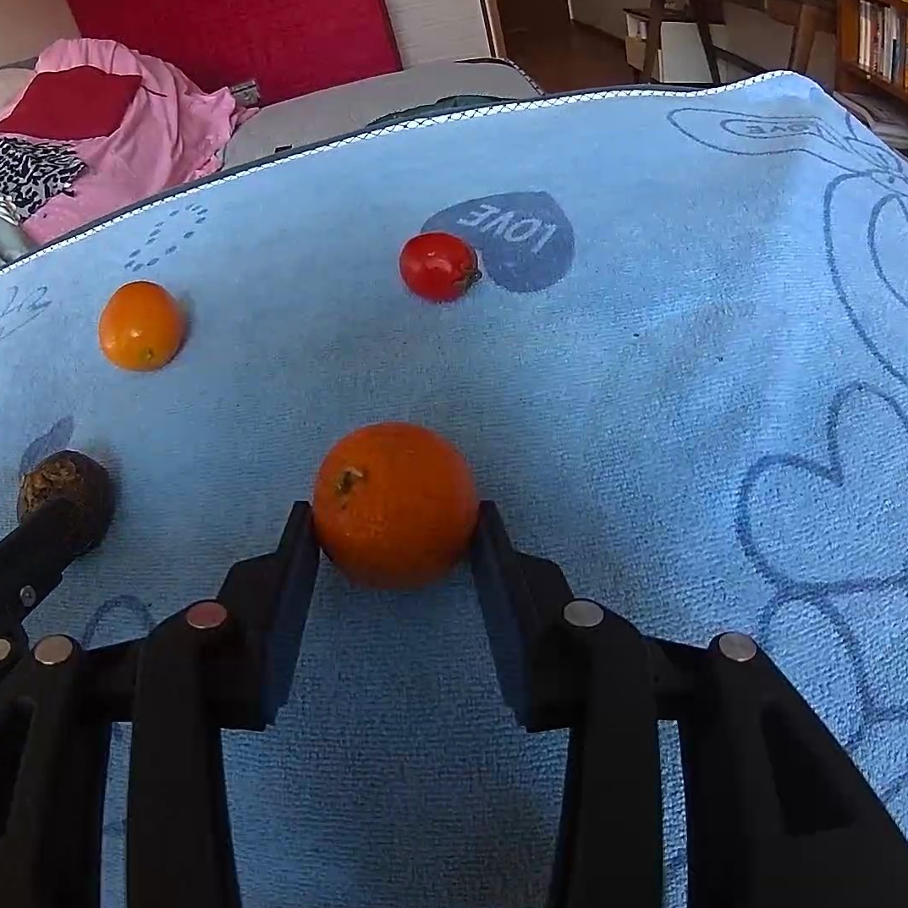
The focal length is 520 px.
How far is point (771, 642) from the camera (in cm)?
8.4
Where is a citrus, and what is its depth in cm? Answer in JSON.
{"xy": [140, 327], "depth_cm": 18.6}
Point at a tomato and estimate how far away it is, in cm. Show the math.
Location: (437, 265)
Opposite edges: (399, 268), (478, 268)
Apparent size = 478 − 399 = 79 px
Actual size ≈ 2.8 cm
Distance from the camera = focal length × actual size / apparent size = 520 × 2.8 / 79 = 18.4 cm
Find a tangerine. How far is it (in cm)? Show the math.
Location: (394, 502)
Opposite edges: (311, 504), (478, 504)
Apparent size = 478 − 311 = 167 px
Actual size ≈ 3.6 cm
Distance from the camera = focal length × actual size / apparent size = 520 × 3.6 / 167 = 11.2 cm
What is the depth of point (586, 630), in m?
0.069
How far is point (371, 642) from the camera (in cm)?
11.5
